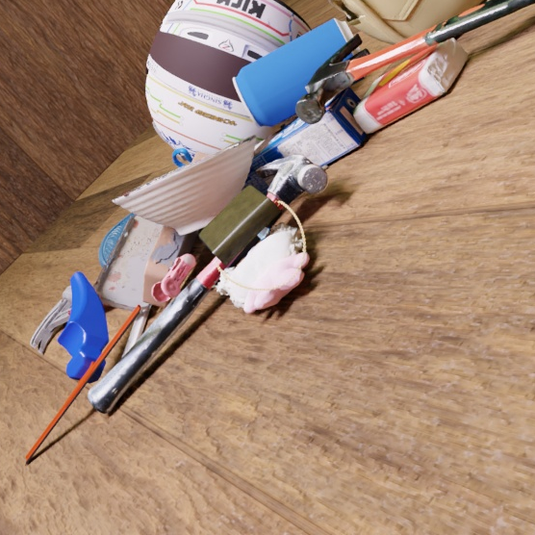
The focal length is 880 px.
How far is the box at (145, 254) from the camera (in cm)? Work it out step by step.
Endpoints: (141, 211), (104, 303)
Real span ≈ 12.2 cm
Span in pixels = √((141 − 104)² + (303 − 211)²) = 99 px
Distance = focal length × real span / span in pixels = 880 × 12.2 / 99 = 108.4 cm
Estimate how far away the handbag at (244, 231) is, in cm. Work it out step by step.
Endpoints: (196, 278), (277, 198)
Real span ≈ 10.0 cm
Span in pixels = √((277 − 196)² + (278 − 198)²) = 114 px
Distance = focal length × real span / span in pixels = 880 × 10.0 / 114 = 77.2 cm
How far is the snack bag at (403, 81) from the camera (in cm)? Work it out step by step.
Endpoints: (353, 117), (467, 54)
Real span ≈ 13.7 cm
Span in pixels = √((467 − 353)² + (117 − 54)²) = 130 px
Distance = focal length × real span / span in pixels = 880 × 13.7 / 130 = 92.7 cm
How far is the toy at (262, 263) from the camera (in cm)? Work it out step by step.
Endpoints: (231, 303), (304, 242)
Real span ≈ 8.4 cm
Span in pixels = √((304 − 231)² + (303 − 242)²) = 95 px
Distance = focal length × real span / span in pixels = 880 × 8.4 / 95 = 77.8 cm
